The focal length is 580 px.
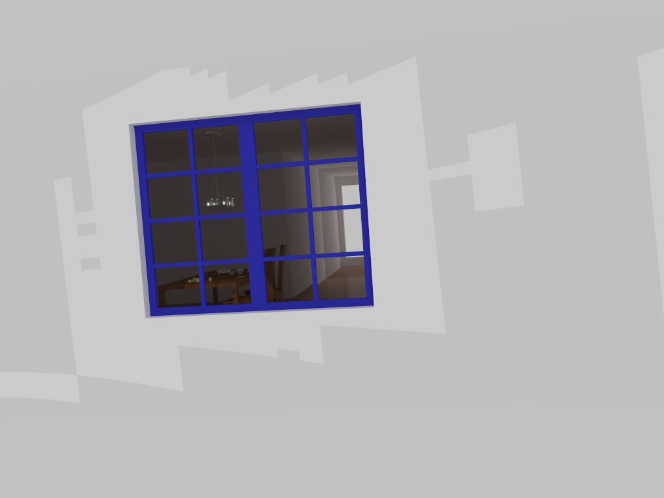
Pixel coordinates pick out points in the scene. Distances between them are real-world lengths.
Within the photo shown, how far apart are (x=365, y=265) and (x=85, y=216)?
2110 millimetres

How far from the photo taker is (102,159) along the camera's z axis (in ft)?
13.9

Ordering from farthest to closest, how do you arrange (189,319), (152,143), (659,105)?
(152,143)
(189,319)
(659,105)

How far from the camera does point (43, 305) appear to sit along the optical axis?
4374mm

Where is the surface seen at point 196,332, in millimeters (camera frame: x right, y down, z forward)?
(-998, 617, 4223)

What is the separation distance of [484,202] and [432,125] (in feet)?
2.07

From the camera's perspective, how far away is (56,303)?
4.36 metres

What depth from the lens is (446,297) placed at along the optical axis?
396 centimetres

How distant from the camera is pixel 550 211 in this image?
383cm

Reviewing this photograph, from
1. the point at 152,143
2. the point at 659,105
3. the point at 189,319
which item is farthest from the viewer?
the point at 152,143

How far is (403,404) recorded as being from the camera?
4.05 metres

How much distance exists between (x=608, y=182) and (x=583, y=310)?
0.86 meters

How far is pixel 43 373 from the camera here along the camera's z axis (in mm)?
4407

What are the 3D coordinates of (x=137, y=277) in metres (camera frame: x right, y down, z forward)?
(-1.44, 0.21, 4.25)

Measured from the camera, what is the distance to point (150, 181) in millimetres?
9654

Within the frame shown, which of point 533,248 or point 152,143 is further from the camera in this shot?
point 152,143

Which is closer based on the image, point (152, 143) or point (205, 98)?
point (205, 98)

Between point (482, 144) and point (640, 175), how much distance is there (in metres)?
1.03

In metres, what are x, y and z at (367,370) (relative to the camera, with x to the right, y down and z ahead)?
(0.25, 0.86, 4.07)

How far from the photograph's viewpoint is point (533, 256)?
3.87m

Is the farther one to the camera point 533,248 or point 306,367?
point 306,367

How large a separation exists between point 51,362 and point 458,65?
3.69m

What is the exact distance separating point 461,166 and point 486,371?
55.7 inches
